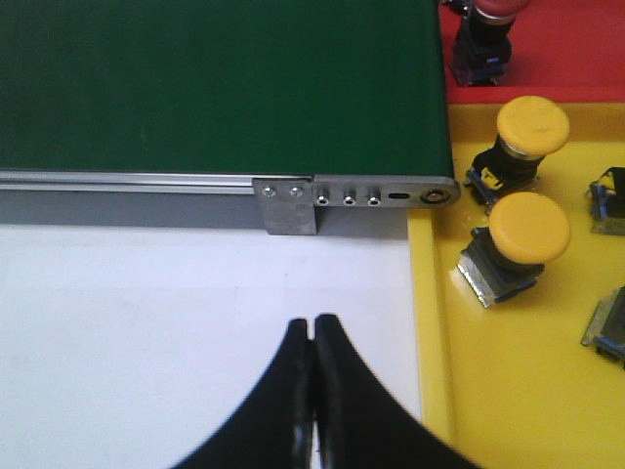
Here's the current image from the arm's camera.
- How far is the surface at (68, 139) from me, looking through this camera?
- Around 28.4 cm.
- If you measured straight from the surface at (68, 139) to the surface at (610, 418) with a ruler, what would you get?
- Around 34.5 cm.
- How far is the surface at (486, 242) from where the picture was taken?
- Around 26.3 cm.
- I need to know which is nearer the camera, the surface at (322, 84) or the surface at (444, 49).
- The surface at (322, 84).
